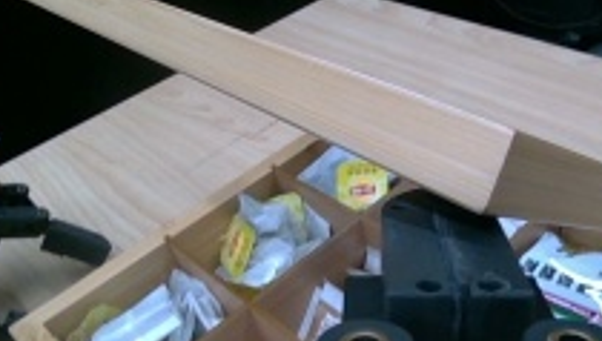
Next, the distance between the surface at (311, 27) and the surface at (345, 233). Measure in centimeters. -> Around 40.7 centimeters, point to point.
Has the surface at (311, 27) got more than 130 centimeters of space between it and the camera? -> no
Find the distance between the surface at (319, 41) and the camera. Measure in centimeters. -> Estimated at 63.2 centimeters.
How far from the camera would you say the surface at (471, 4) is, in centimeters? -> The depth is 178.7 centimeters.
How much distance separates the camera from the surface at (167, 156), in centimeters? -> I'd say 52.2 centimeters.
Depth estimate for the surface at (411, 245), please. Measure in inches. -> 3.5 inches or so.
